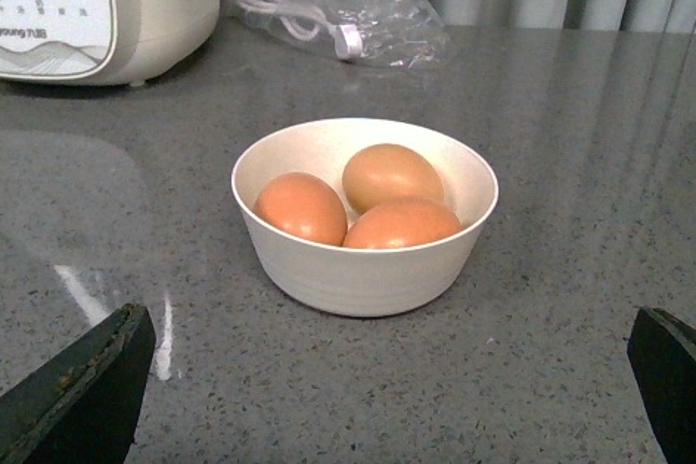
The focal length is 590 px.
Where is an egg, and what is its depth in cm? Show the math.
Pixel: (297, 202)
Edges: (266, 187), (347, 227)
Size in pixels = √((347 - 266)² + (227 - 187)²) = 90 px
Real size ≈ 4.2 cm
Depth = focal length · real size / size in pixels = 590 · 4.2 / 90 = 27.5 cm
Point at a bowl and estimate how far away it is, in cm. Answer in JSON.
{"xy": [339, 280], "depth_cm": 23.2}
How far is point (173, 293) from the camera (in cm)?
26.5
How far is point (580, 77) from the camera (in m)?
0.527
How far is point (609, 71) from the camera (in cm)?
54.4
